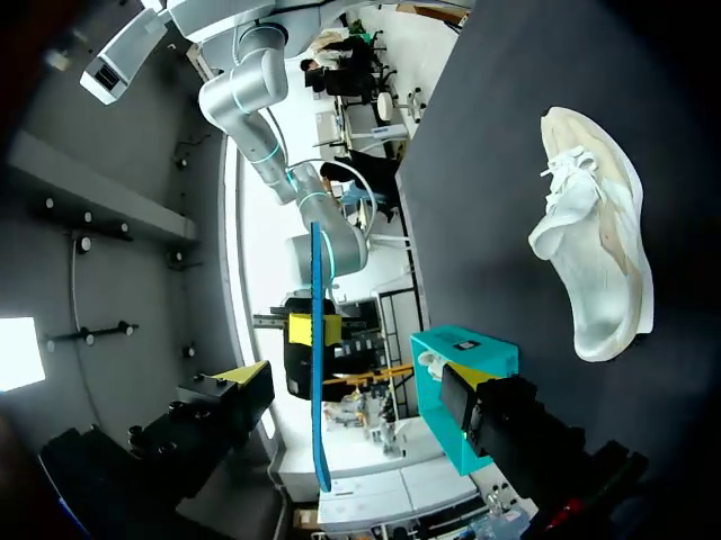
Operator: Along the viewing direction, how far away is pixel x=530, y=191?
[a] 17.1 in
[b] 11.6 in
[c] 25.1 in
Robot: [b] 11.6 in
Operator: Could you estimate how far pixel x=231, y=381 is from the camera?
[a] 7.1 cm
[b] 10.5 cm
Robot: [a] 7.1 cm
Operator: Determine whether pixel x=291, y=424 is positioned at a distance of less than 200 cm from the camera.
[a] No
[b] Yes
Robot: [a] No
